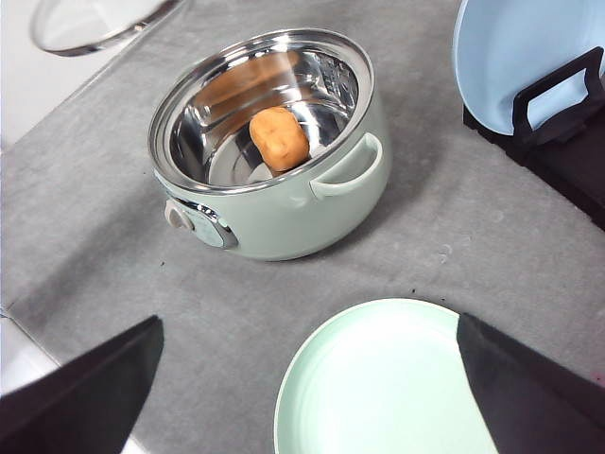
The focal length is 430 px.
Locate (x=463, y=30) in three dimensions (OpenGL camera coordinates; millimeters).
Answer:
(142, 180, -398)

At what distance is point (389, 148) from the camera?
43.3 centimetres

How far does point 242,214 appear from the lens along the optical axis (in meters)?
0.38

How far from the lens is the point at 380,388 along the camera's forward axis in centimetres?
36.5

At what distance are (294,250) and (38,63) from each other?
721 mm

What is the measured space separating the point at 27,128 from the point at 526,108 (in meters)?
0.85

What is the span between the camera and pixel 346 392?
0.37 metres

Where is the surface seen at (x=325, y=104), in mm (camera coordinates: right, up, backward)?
(17, 136, -480)

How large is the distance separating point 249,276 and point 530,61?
0.37 m

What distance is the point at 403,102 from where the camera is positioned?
1.854 ft

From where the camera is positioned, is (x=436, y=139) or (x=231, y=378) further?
(x=436, y=139)

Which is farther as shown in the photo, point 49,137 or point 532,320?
point 49,137

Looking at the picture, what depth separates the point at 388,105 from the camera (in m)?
0.57

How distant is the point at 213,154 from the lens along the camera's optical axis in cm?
49.2

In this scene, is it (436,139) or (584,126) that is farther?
(436,139)

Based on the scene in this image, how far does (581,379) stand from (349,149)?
1.002 ft

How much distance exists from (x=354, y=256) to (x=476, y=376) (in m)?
0.35

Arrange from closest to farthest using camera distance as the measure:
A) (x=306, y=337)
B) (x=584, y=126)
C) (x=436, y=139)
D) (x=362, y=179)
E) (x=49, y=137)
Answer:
1. (x=362, y=179)
2. (x=306, y=337)
3. (x=584, y=126)
4. (x=436, y=139)
5. (x=49, y=137)

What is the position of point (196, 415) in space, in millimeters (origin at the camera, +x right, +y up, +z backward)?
(-107, -177, -400)

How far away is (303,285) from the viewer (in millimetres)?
448

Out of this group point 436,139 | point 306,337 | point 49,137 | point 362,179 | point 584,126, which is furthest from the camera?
point 49,137

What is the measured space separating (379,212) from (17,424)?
1.398 feet

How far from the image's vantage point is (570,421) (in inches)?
2.97
